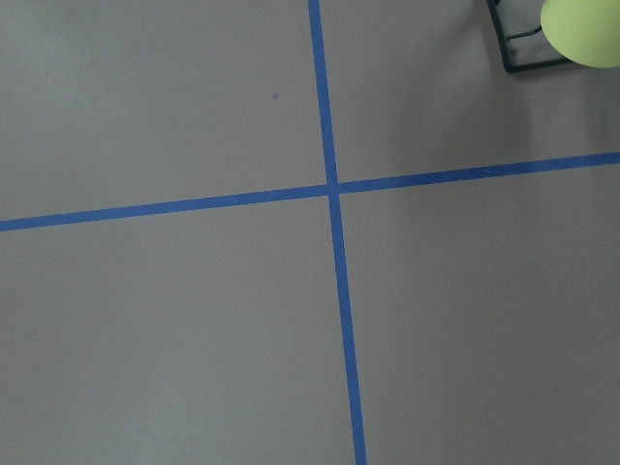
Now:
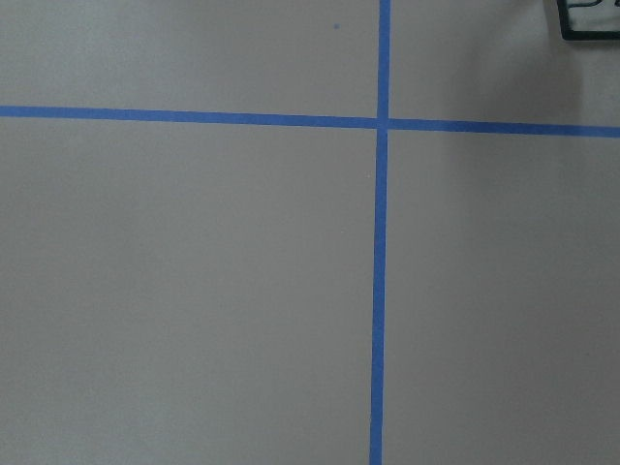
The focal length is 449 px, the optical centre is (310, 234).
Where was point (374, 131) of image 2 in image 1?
[326, 197]
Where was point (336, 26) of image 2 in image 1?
[275, 96]
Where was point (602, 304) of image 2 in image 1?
[569, 338]
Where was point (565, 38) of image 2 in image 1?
[508, 71]
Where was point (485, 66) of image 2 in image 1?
[428, 114]
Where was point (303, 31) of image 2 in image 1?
[243, 106]
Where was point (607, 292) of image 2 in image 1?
[573, 325]
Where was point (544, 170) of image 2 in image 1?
[499, 212]
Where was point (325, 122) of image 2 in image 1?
[278, 196]
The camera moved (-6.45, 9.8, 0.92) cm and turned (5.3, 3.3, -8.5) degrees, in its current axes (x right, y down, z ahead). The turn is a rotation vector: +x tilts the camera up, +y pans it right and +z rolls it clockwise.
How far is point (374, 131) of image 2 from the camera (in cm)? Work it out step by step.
Match in image 1: (326, 197)
Lens distortion: small
Without the rotation = (326, 197) rotated by (-5.3, -3.3, 8.5) degrees = (302, 239)
Parallax in y = 239 − 131 = 108 px
Pixels from centre = 239 − 234 = 5 px
Depth = (focal length × move down − pixels from centre × move ahead) ÷ parallax = (449 × 9.8 − 5 × 0.92) ÷ 108 = (4400.2 − 4.6) ÷ 108 = 4395.6 ÷ 108 = 40.7 cm
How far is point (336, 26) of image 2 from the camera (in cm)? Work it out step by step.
Match in image 1: (275, 96)
Lens distortion: small
Without the rotation = (275, 96) rotated by (-5.3, -3.3, 8.5) degrees = (267, 134)
Parallax in y = 134 − 26 = 108 px
Pixels from centre = 134 − 234 = -100 px
Depth = (focal length × move down − pixels from centre × move ahead) ÷ parallax = (449 × 9.8 − (-100) × 0.92) ÷ 108 = (4400.2 − (-92)) ÷ 108 = 4492.2 ÷ 108 = 41.6 cm
